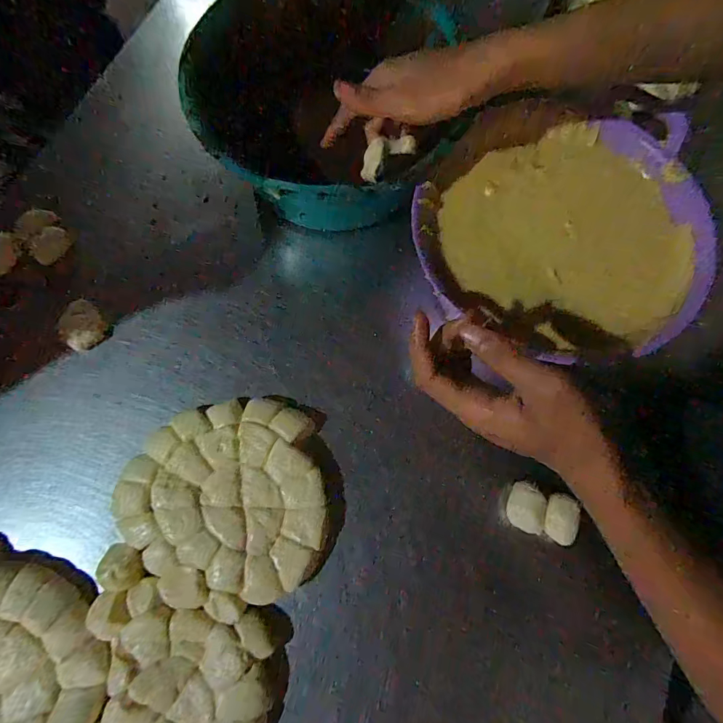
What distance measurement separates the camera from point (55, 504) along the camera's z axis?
0.43m

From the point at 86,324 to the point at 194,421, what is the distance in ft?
0.57

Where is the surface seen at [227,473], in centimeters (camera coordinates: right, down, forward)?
(-13.5, 11.2, 42.4)

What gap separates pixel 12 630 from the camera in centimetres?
37.8

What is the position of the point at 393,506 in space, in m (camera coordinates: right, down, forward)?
(0.033, 0.151, 0.439)

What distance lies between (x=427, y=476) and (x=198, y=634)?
26.1 cm

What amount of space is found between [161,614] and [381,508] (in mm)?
224

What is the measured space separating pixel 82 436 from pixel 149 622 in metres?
0.20

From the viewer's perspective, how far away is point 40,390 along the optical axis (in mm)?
459

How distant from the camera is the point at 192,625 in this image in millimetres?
386

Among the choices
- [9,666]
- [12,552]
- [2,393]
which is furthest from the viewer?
[2,393]

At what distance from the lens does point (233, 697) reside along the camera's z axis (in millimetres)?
364

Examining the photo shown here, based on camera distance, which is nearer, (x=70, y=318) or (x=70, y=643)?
(x=70, y=643)

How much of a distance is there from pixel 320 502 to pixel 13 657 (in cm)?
29.5

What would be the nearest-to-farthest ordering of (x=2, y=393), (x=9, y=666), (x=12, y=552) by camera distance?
(x=9, y=666) → (x=12, y=552) → (x=2, y=393)

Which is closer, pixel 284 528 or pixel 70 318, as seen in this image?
pixel 284 528

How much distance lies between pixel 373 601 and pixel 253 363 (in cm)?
27.7

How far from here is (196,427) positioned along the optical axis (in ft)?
1.43

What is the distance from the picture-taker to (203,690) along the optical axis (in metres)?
0.37

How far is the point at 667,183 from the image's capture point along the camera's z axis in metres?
0.43

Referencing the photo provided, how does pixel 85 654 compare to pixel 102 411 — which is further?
pixel 102 411

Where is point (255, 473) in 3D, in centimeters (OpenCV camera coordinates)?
(-10.6, 11.2, 42.3)

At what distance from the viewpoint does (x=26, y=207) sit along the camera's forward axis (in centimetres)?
48.4
